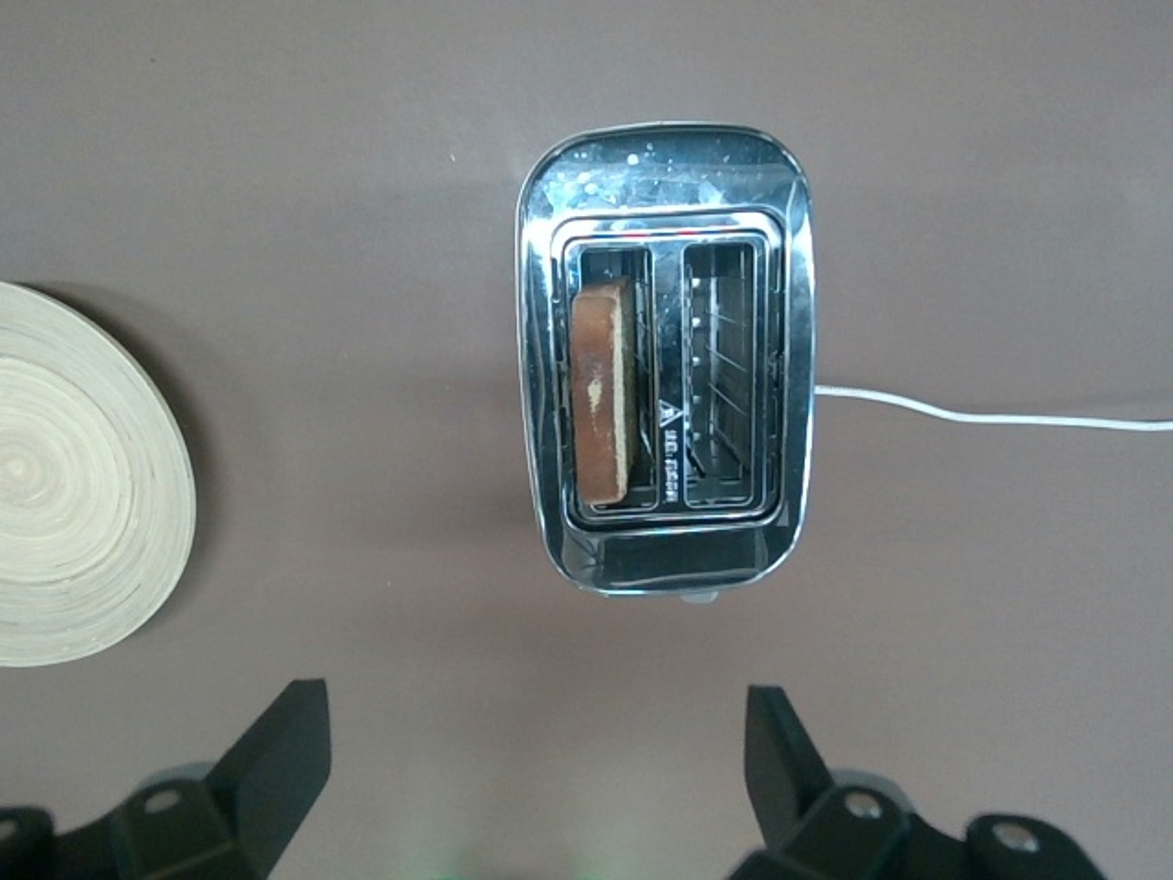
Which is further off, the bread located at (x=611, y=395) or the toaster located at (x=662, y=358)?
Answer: The toaster.
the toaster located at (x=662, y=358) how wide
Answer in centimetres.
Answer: 15.5 centimetres.
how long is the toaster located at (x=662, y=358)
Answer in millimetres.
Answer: 245 millimetres.
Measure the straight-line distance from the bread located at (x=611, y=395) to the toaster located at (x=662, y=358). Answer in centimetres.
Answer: 6.1 centimetres.
